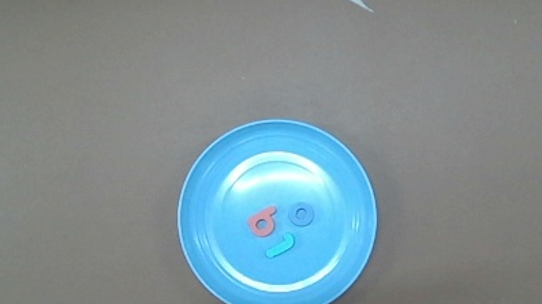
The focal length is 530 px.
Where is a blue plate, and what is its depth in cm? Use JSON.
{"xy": [277, 206], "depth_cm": 54.2}
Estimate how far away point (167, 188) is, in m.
0.55
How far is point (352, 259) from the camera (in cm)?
53.2
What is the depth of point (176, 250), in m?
0.55
